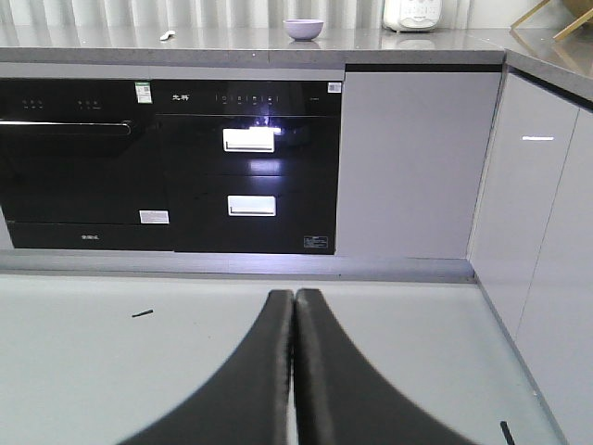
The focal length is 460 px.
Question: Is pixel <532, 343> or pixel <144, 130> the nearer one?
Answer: Pixel <532, 343>.

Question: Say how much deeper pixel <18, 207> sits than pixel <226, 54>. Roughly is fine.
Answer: 0.3 metres.

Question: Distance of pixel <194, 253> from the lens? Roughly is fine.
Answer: 1.7 metres.

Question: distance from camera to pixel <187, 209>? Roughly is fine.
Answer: 1.6 metres.

